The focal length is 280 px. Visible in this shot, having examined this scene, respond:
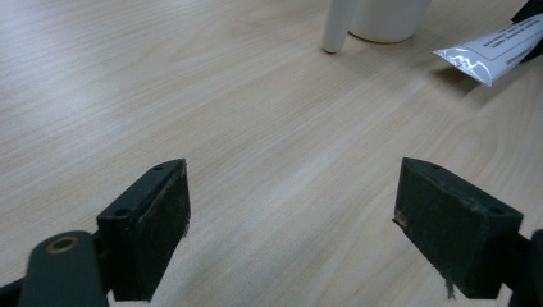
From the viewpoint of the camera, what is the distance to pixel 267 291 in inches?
4.48

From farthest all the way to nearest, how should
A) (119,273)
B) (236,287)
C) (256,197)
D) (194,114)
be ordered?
(194,114)
(256,197)
(236,287)
(119,273)

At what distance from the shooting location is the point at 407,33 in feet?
0.747

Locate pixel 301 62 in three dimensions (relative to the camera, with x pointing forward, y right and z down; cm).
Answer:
(21.2, 2.3, -7.0)

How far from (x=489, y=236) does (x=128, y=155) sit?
0.502ft

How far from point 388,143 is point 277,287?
0.107 metres

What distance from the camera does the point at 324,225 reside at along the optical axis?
0.133m

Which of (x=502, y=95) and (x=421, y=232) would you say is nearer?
(x=421, y=232)

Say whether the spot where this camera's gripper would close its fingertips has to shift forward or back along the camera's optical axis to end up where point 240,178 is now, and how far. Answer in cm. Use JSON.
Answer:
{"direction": "forward", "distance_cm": 3.2}

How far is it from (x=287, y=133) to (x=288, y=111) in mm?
18

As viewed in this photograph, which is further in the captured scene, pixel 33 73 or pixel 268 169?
pixel 33 73

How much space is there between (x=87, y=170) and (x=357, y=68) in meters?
0.190

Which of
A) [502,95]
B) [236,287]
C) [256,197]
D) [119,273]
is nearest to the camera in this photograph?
[119,273]

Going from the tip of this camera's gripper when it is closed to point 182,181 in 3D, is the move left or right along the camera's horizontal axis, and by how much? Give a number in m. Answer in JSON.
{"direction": "left", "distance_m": 0.039}

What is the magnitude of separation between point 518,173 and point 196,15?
26.1 centimetres

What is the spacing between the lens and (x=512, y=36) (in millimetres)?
208

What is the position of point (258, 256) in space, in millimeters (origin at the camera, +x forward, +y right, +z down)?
(122, -6, 45)

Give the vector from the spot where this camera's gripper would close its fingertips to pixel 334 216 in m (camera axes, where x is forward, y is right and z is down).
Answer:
(0.023, 0.021, 0.024)

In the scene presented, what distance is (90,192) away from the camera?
0.133m

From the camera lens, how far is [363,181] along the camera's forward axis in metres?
0.151

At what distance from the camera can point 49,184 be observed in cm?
13.4

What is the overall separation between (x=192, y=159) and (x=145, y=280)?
0.291 feet

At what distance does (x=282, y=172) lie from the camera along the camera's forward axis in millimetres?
150

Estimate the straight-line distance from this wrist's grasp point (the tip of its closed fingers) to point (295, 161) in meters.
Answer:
0.041

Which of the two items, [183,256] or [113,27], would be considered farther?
[113,27]

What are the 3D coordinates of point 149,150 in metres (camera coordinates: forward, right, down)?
(0.151, -0.067, -0.002)

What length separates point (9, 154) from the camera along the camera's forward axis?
0.143 meters
